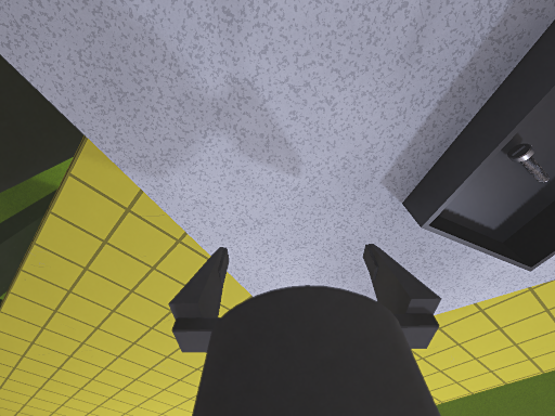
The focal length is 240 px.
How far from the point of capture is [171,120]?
15.4 cm

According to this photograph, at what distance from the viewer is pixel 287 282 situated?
0.232 m

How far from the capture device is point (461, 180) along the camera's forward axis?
0.141m

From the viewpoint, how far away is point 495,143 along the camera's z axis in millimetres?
129

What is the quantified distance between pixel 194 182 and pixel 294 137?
79 millimetres

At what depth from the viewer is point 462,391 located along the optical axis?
13.87 inches

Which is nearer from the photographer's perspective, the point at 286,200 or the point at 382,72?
the point at 382,72

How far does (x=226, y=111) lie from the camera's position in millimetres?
150

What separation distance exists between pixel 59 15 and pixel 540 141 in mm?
286

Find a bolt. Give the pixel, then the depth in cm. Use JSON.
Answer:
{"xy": [527, 159], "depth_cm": 15.1}

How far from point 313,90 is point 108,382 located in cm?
48.1

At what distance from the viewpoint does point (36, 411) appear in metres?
0.429

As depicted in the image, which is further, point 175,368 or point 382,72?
point 175,368

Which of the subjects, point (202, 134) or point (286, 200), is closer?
point (202, 134)

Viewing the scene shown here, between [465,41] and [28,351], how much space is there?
54.0 cm

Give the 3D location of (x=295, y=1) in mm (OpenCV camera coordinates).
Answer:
(9, -103, 121)

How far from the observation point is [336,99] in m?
0.145

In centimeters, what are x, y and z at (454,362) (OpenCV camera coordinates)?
(22.5, 19.7, 30.8)

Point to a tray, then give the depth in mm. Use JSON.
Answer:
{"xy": [504, 187], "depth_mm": 170}
